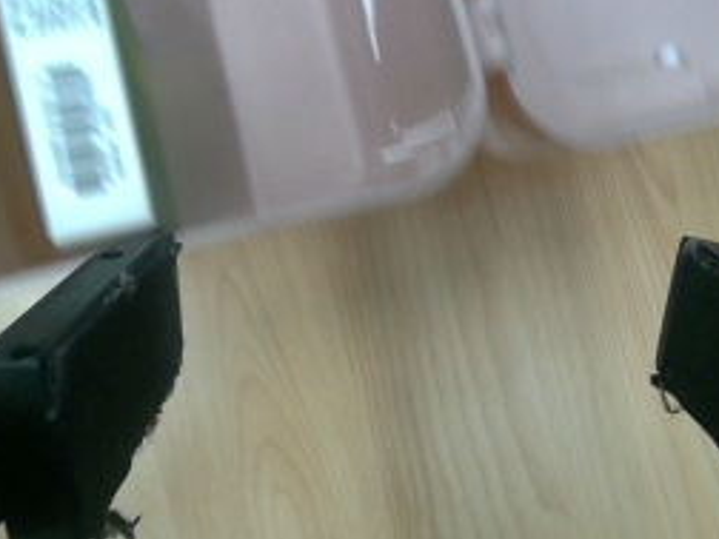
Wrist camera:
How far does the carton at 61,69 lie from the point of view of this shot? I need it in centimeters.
Its depth is about 17.0 cm.
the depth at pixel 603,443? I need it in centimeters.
I'd say 30.5 cm.
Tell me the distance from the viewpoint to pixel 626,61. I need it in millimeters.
Looks like 209 mm.
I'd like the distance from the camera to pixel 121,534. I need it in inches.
It's roughly 10.5 in from the lens.
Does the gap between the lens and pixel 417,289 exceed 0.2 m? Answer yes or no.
Yes.
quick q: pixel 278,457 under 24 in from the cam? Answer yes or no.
Yes.
